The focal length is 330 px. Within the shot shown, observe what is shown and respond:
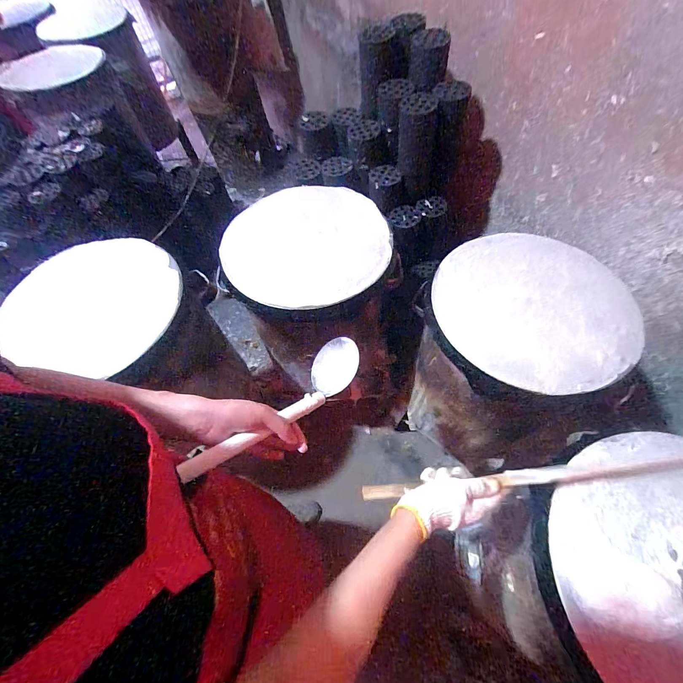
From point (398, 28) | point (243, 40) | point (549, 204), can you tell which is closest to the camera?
point (398, 28)

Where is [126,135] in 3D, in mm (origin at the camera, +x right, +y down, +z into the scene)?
(-851, -815, 1309)

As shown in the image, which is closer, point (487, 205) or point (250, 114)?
point (487, 205)

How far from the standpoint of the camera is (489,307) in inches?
25.07

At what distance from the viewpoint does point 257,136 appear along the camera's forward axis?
5.589ft

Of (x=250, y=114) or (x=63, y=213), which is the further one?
(x=250, y=114)

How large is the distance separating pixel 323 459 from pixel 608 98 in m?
1.37

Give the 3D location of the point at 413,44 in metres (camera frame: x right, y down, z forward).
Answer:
(0.190, -0.785, 0.874)

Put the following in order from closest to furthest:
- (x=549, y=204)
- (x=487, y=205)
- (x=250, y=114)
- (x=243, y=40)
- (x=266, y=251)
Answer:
(x=266, y=251) < (x=549, y=204) < (x=487, y=205) < (x=243, y=40) < (x=250, y=114)

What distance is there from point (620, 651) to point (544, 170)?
1.12 m

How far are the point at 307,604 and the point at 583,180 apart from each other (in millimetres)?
1184

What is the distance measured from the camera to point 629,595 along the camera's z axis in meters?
0.41

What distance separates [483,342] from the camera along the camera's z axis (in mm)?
600

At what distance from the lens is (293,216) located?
772 mm

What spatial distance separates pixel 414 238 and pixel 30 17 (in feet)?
6.81

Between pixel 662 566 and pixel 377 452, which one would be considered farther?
pixel 377 452

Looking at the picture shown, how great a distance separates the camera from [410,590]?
0.84 m

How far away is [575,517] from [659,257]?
32.55 inches

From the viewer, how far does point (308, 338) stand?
0.82m

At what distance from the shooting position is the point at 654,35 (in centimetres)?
70.5

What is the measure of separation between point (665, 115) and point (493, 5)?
51.9 cm

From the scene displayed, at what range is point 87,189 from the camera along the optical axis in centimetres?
116.8

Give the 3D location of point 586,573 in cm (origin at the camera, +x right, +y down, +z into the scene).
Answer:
(31.7, 30.0, 42.8)
